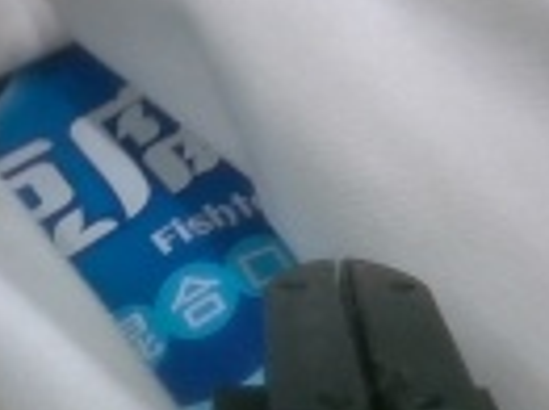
What's the distance from my viewpoint to the spot at pixel (337, 73)?
a) 6.9 inches b) 10.5 inches c) 3.1 inches d) 4.6 inches
a)
Estimate how far from the lens the spot at pixel (425, 119) is.
a) 11.1 inches b) 6.8 inches
b)
What's the distance to the spot at pixel (261, 35) from the camera position?
a) 7.1 inches b) 3.4 inches
a)
How far is the spot at pixel (546, 165) from me, looking through this camera?
a) 11.9 inches b) 6.7 inches
b)
What is the Euclidean distance between the spot at pixel (85, 77) and the spot at pixel (337, 73)?
a) 3.9 inches b) 2.7 inches c) 8.3 inches d) 5.7 inches
b)
Work out how far the spot at pixel (85, 77) is from the camera's viewpoint.
a) 18.4 inches b) 8.4 inches
b)
How far away does the spot at pixel (253, 190) sit from the point where this was shot?
a) 12.3 inches b) 7.4 inches
b)
I'd like to know the distance between the spot at pixel (425, 119) and the spot at pixel (261, 35).
a) 1.4 inches b) 2.3 inches
a)
